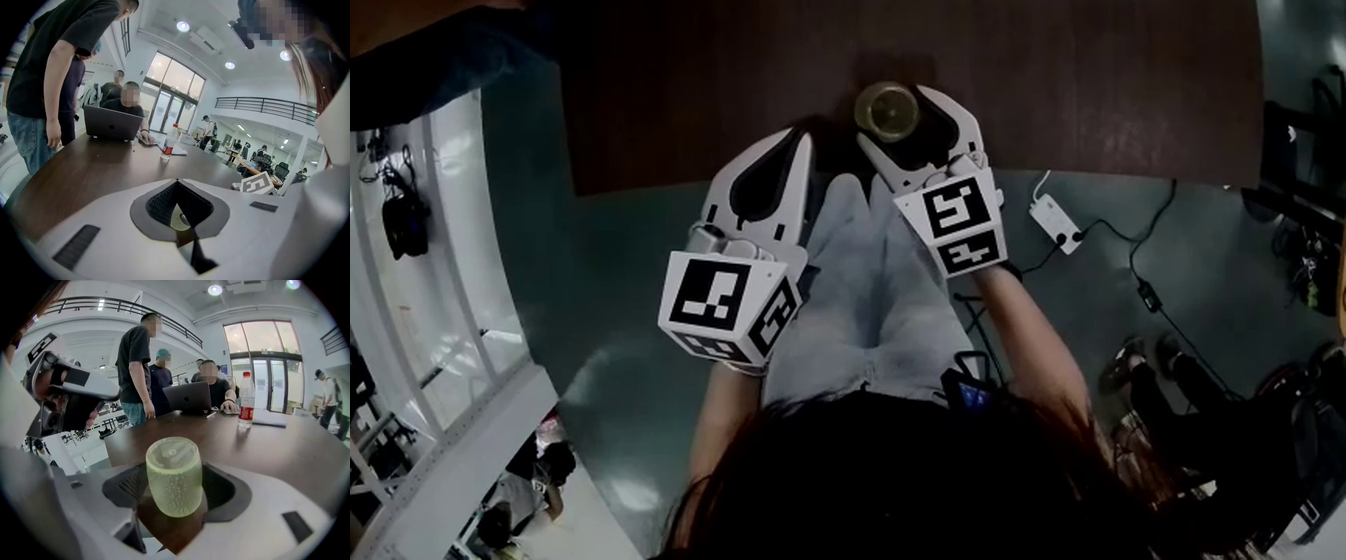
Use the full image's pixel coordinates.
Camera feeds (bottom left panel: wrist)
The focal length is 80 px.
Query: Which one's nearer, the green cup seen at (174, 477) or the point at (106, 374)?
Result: the green cup seen at (174, 477)
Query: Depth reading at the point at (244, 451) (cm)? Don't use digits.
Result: eighteen centimetres
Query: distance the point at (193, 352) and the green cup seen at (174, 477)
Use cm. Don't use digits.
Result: three hundred sixty centimetres
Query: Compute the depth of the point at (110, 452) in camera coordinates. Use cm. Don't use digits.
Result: twenty-four centimetres
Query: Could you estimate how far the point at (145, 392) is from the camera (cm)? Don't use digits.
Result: fifty-seven centimetres
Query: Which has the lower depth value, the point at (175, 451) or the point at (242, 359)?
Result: the point at (175, 451)
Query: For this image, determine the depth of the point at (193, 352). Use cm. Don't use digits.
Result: two hundred forty-six centimetres
